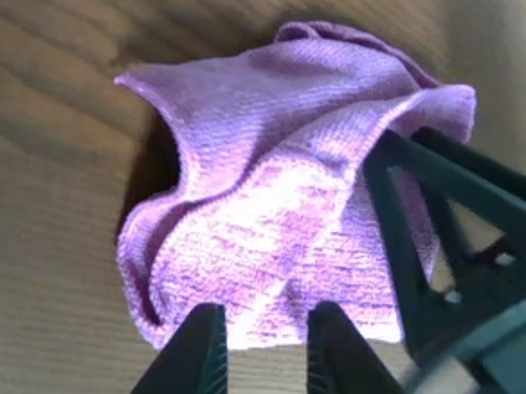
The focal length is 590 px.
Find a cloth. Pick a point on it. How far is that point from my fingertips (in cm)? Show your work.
Where the fingertips would meet: pixel (250, 328), depth ~ 9.5 cm
Cloth: pixel (254, 240), depth ~ 22.5 cm
Forward = object depth - fingertip depth = 22.5 - 9.5 = 13.0 cm
Right of the fingertips ~ 0.1 cm
Down from the fingertips ~ 1.2 cm
Straight-line distance = sqrt(forward**2 + right**2 + down**2) = sqrt(13.0**2 + 0.1**2 + 1.2**2) = 13.1 cm
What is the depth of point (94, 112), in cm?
21.2
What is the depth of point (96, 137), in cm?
21.3
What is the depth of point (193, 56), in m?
0.235
